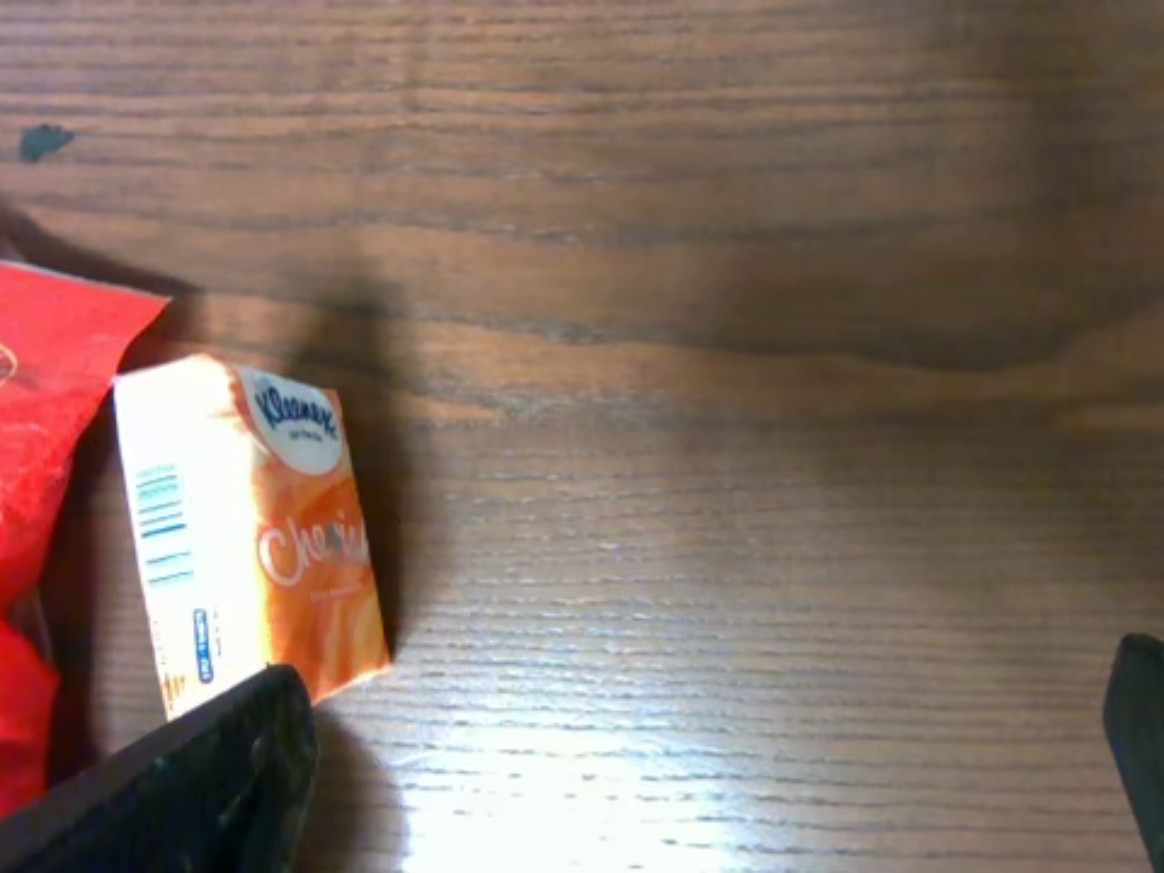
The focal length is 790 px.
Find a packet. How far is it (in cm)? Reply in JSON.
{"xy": [243, 495], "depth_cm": 15.4}
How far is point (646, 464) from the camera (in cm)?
19.9
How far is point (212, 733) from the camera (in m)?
0.073
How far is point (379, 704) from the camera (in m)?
0.198
